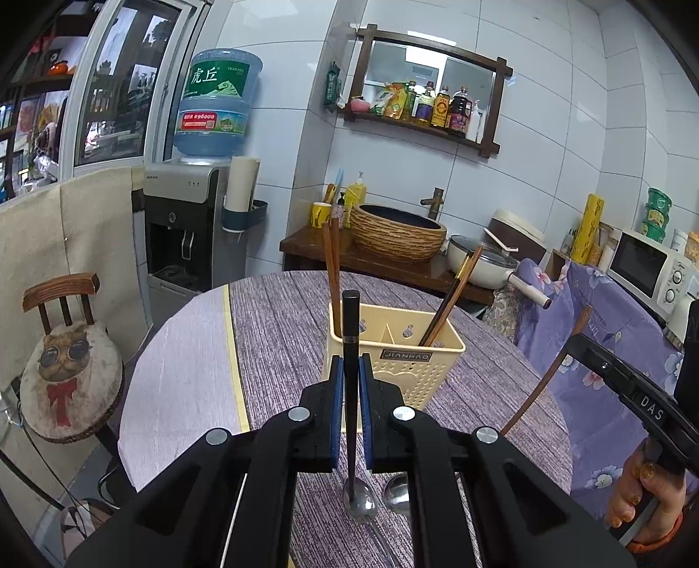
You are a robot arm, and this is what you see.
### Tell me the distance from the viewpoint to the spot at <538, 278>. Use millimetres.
I'd estimate 798 mm.

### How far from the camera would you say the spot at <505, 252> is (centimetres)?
Estimated at 88 cm.

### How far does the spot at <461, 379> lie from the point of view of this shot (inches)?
The camera is 17 in from the spot at <461, 379>.

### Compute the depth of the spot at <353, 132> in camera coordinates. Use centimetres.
111 cm or so.

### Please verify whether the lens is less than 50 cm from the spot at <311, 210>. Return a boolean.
False

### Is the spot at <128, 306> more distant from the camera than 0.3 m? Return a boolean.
True

